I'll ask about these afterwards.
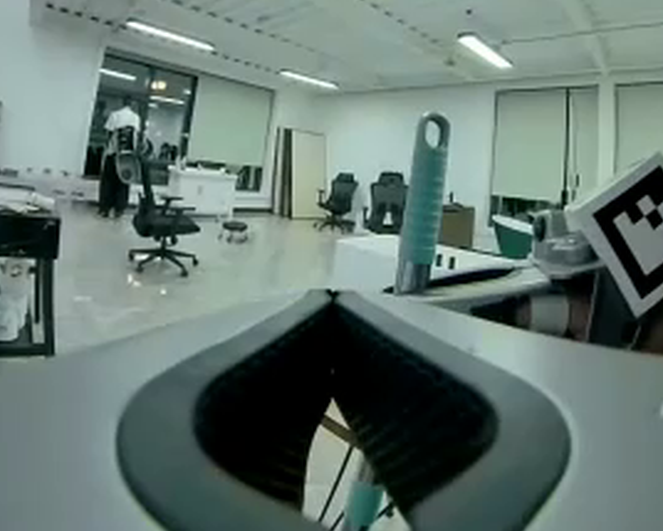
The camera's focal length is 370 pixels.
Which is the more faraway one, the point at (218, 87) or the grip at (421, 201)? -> point at (218, 87)
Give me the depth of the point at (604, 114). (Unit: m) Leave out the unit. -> 3.89
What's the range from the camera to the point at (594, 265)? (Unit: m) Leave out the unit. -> 0.19
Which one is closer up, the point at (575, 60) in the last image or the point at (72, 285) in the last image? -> point at (72, 285) in the last image
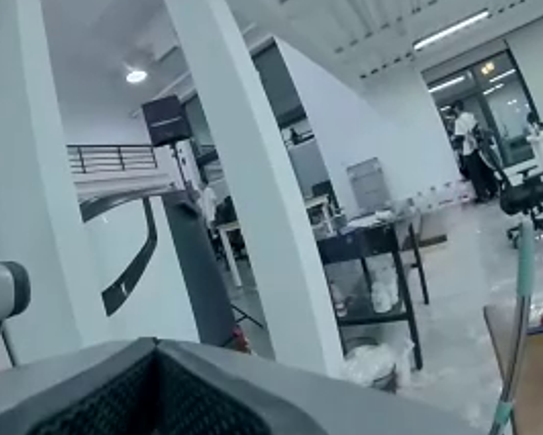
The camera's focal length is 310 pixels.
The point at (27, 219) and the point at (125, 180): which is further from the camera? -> point at (125, 180)
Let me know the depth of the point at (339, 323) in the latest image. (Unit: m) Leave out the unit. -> 1.91
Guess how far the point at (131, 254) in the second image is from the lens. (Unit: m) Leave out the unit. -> 1.12
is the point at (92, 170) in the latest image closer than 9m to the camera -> yes
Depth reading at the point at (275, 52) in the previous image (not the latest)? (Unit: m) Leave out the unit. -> 4.41
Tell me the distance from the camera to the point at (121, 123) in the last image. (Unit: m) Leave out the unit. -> 7.30
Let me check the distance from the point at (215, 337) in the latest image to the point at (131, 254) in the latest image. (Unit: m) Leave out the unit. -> 0.56
